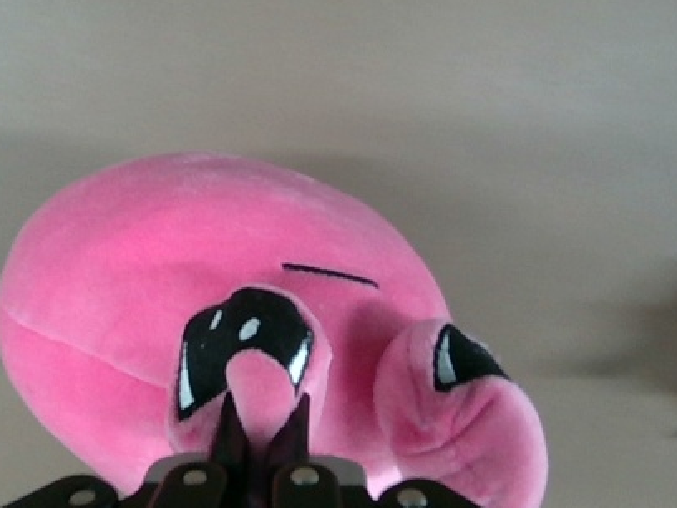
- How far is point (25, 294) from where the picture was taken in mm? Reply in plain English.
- It's about 197 millimetres away.
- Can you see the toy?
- Yes
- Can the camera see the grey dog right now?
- No
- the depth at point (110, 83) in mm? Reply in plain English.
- Around 413 millimetres.
